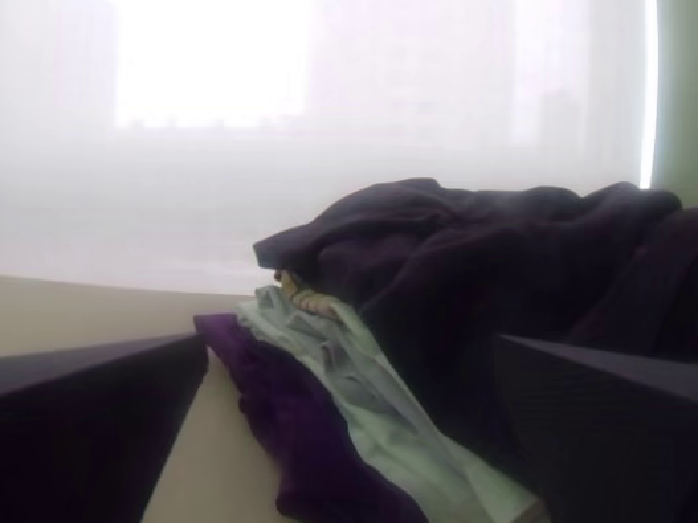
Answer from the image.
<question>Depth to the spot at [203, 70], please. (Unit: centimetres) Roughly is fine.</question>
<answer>around 60 centimetres</answer>
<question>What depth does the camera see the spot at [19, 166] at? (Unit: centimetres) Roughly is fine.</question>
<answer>around 61 centimetres</answer>
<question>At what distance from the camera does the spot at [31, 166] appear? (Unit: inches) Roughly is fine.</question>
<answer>around 24 inches</answer>
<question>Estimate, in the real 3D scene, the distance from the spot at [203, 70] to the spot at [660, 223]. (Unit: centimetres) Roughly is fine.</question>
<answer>around 62 centimetres</answer>
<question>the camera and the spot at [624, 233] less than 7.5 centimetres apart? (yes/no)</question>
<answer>no</answer>
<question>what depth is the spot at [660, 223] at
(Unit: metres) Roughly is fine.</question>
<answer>around 0.15 metres</answer>
